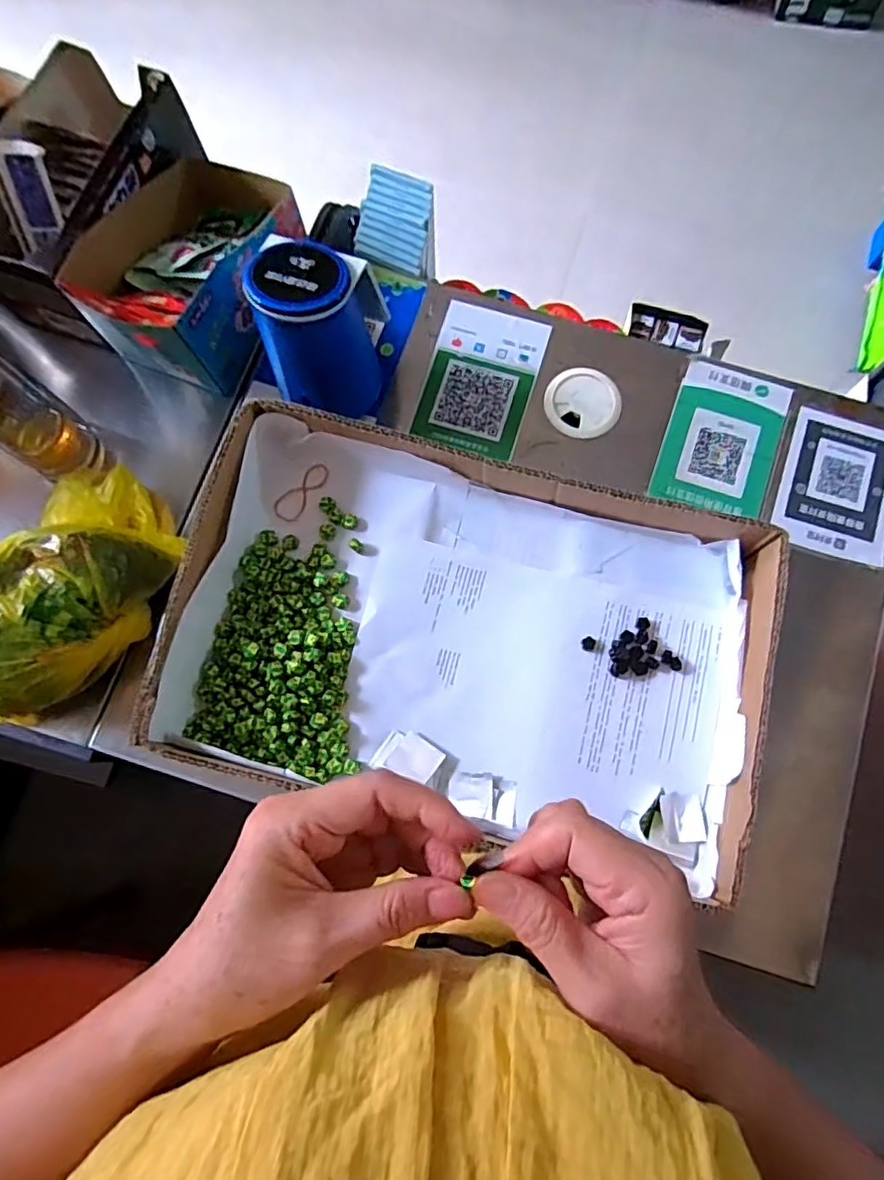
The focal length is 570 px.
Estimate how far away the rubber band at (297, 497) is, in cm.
48.5
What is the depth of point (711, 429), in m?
0.516
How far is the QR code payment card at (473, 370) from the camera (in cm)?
52.5
